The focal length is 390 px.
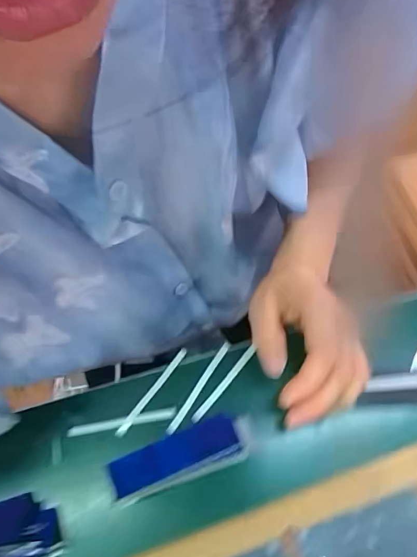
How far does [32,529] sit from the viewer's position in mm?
256

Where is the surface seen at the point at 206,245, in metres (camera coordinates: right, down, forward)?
(0.000, -0.022, 0.304)

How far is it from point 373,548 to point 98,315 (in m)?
0.241

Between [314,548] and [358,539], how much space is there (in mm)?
30

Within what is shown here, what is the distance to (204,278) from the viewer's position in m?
0.341

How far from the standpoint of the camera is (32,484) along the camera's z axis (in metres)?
0.278

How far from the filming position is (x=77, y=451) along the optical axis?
0.949ft

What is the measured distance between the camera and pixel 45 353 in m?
0.256

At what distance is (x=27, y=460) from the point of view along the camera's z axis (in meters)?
0.285

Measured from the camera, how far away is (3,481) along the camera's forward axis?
0.277m

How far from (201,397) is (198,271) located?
4.07 inches

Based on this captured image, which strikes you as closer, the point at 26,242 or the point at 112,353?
the point at 26,242

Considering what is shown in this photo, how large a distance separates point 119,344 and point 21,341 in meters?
0.077

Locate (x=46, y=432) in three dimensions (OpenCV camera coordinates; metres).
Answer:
(-0.120, 0.117, 0.292)

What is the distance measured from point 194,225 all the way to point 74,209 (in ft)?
0.262

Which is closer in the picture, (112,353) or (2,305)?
(2,305)

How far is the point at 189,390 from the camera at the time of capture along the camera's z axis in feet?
0.980

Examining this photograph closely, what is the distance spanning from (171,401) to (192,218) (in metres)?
0.139

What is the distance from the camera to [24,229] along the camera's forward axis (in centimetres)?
23.1

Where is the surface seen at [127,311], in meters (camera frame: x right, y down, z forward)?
(-0.058, 0.027, 0.297)
